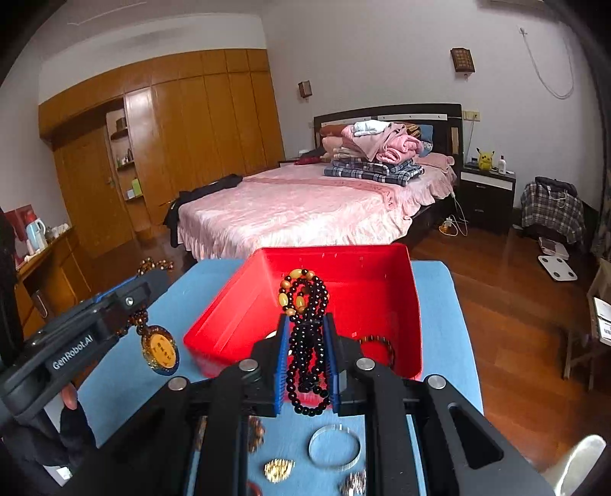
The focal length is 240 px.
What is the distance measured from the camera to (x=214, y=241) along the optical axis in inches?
37.97

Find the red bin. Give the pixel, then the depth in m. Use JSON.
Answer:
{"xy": [367, 282], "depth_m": 0.379}

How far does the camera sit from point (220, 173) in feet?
10.112

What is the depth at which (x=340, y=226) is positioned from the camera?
912mm

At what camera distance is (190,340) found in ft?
0.776

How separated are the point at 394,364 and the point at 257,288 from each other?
24.9cm

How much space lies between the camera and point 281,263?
410 millimetres

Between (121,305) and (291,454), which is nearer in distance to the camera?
(121,305)

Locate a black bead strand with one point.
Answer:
(307, 343)

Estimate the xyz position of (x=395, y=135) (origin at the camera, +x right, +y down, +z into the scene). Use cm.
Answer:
(50.4, -70.5, 112.0)

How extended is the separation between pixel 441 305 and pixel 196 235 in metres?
1.295

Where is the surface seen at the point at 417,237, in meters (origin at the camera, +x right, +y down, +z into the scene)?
(0.739, -0.148, 1.423)

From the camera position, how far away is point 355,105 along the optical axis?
2288 millimetres

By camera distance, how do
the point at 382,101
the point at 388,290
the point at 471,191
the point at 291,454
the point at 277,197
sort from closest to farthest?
the point at 291,454 < the point at 388,290 < the point at 277,197 < the point at 471,191 < the point at 382,101

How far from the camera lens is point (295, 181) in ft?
5.108

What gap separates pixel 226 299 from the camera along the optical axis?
30.8 cm

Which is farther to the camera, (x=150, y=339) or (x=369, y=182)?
(x=369, y=182)

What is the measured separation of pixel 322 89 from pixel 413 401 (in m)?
3.333

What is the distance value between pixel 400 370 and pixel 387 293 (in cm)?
14.5
